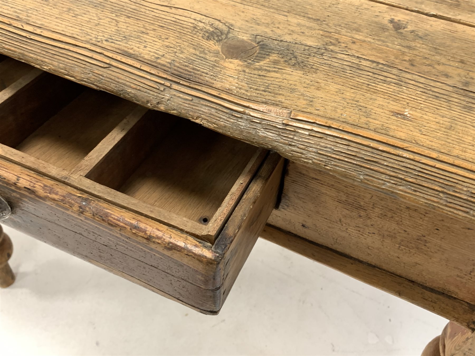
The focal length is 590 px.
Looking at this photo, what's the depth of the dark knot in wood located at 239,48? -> 68.0 centimeters
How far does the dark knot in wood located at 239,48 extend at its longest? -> 4.3 centimeters
